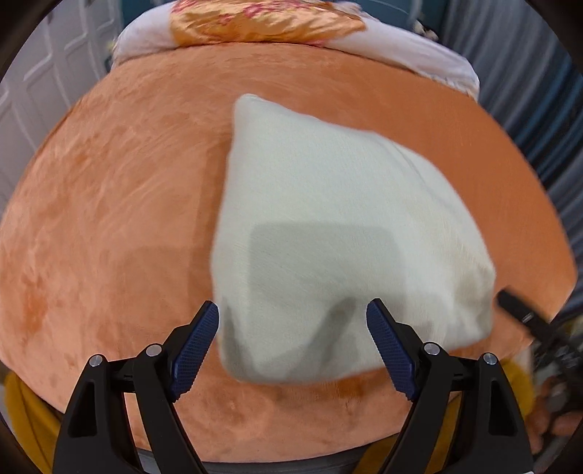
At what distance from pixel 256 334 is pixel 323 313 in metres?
0.041

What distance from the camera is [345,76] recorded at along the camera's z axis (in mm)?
441

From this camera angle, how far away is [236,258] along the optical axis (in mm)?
136

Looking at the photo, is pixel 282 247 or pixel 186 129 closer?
pixel 282 247

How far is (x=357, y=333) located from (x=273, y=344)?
52 mm

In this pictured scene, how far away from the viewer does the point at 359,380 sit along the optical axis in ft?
0.529

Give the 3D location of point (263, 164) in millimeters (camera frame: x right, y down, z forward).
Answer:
(-20, -56, 154)

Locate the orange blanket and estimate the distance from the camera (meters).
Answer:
(109, 218), 0.207 meters

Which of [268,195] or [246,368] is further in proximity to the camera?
[268,195]

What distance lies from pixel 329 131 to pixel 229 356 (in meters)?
0.185

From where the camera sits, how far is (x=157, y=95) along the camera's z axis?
346 millimetres

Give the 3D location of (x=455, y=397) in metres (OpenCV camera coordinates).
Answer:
(0.173, 0.163, 0.149)

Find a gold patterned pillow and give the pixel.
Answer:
[262,22]

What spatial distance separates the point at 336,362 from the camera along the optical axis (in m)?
0.126

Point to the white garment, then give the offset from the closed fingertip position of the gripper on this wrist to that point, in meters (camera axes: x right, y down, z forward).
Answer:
(335, 233), offset (0.027, -0.041, 0.010)

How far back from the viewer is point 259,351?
120 mm

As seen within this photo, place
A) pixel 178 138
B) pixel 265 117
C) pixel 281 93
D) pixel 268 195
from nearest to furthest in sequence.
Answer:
pixel 268 195 → pixel 265 117 → pixel 178 138 → pixel 281 93

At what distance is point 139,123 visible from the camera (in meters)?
0.296

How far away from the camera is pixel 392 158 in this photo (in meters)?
0.176

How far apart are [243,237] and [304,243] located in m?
0.038
